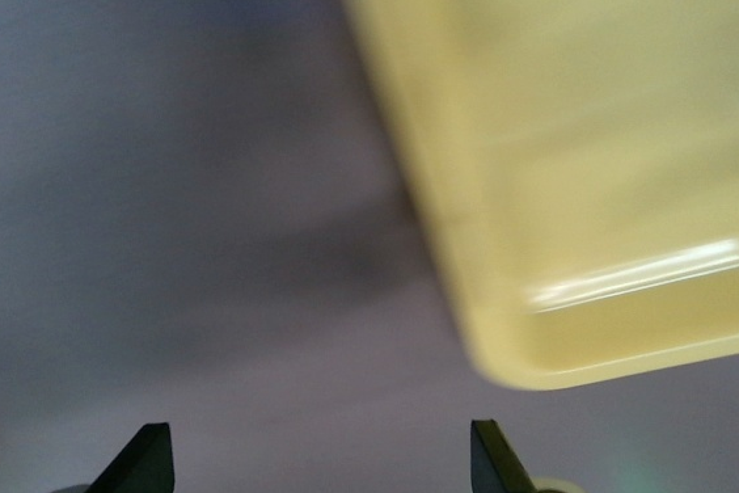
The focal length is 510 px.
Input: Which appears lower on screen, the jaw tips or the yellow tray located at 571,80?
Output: the jaw tips
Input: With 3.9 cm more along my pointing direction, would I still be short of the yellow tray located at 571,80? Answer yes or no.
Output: no
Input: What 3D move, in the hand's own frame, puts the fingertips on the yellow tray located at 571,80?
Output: right 3.3 in; up 4.5 in; forward 0.8 in
